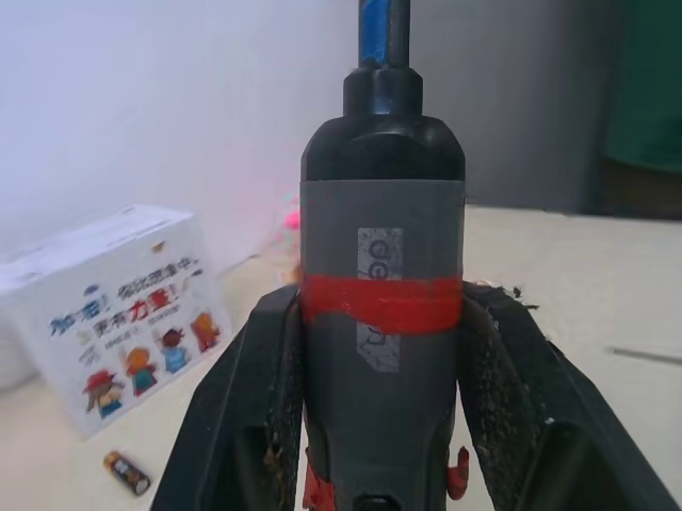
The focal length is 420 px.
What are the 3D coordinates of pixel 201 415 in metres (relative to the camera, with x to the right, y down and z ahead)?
(-0.020, 0.023, 0.062)

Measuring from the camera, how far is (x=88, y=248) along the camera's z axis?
1.213 feet

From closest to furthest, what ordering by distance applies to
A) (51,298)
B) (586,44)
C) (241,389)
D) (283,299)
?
(241,389) → (283,299) → (51,298) → (586,44)

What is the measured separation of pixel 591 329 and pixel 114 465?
1.383 feet

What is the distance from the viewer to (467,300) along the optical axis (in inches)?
3.30

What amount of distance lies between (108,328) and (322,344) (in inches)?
13.66

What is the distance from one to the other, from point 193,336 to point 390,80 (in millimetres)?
403

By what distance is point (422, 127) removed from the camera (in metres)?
0.08

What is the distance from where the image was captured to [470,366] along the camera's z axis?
0.08 meters

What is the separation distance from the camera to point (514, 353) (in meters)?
0.07

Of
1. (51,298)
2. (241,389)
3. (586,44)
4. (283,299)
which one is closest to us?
(241,389)

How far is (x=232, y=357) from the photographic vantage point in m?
0.07

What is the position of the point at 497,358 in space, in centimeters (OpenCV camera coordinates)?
(2.6, 1.7, 6.9)

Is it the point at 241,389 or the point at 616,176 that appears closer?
the point at 241,389

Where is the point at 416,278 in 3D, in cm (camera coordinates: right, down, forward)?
(1.3, 0.4, 7.5)

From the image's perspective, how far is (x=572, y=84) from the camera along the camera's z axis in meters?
0.85

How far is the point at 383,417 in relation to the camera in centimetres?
8.0

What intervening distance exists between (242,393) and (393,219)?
0.124ft

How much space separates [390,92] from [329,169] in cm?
1.9

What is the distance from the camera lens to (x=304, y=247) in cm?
8.3

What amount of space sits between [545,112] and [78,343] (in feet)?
2.98

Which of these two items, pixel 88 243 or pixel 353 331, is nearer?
pixel 353 331

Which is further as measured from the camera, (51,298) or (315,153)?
(51,298)
